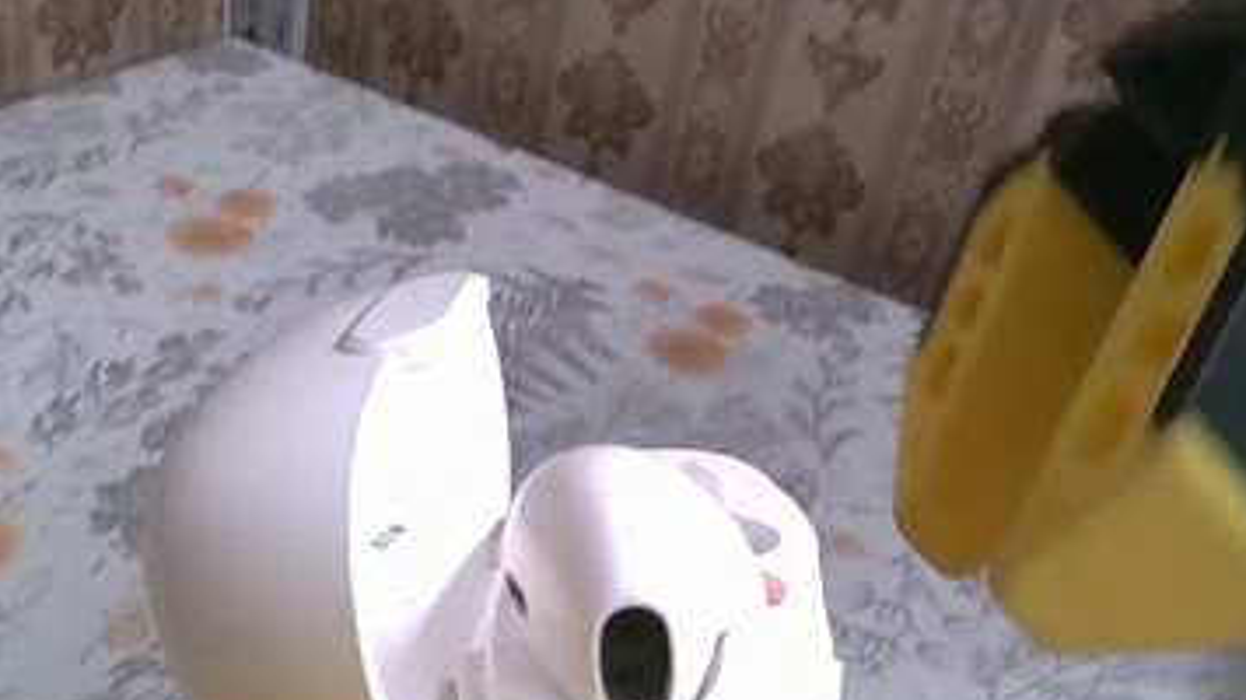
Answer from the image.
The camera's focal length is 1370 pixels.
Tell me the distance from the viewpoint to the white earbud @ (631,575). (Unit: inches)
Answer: Approximately 2.6 inches
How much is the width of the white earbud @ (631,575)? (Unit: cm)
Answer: Approximately 1.3 centimeters
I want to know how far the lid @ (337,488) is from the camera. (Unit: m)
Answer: Approximately 0.065 meters
